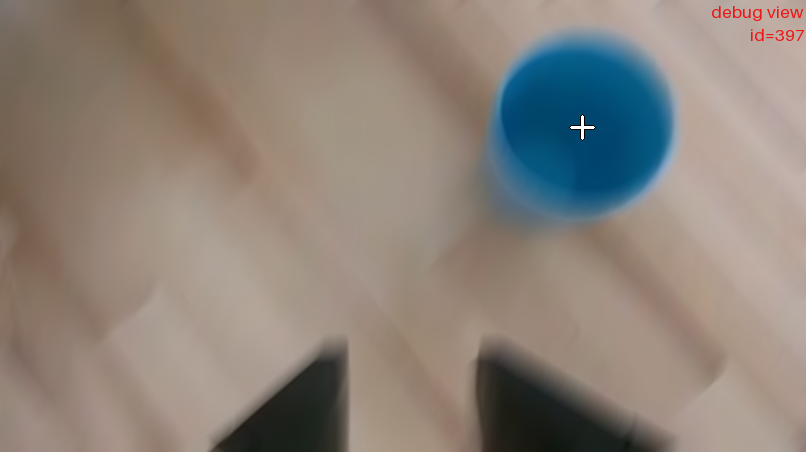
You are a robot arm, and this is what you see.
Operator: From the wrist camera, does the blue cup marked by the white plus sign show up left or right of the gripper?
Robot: right
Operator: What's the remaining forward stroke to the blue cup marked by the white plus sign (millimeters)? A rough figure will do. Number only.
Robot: 255
